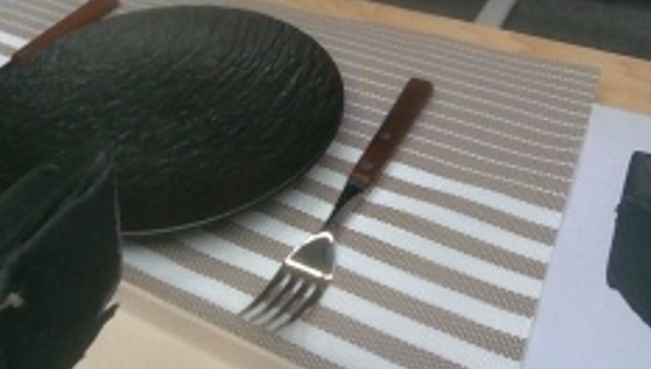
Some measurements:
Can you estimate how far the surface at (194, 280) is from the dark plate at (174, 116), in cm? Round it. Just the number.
12

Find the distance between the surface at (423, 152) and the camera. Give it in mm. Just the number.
347

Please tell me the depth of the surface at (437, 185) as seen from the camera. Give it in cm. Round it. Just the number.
33

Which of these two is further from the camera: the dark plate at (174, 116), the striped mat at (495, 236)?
dark plate

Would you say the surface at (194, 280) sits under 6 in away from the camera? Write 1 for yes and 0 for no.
0

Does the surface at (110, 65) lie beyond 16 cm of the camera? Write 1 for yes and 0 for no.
1

